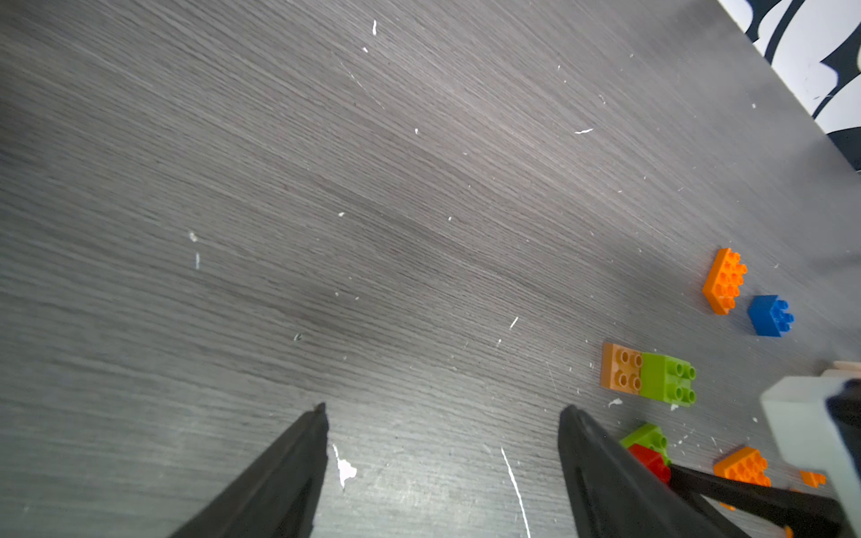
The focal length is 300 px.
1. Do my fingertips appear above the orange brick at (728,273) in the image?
no
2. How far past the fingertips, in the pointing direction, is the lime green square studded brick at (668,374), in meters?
0.102 m
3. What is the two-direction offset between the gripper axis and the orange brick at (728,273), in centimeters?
right: 30.3 cm; down: 6.5 cm
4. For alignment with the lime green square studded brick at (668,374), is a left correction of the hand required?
no
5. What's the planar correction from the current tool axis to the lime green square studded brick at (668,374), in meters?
right: 0.174 m; down: 0.086 m
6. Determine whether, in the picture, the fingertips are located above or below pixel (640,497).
above
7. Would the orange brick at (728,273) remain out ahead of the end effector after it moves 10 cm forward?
yes
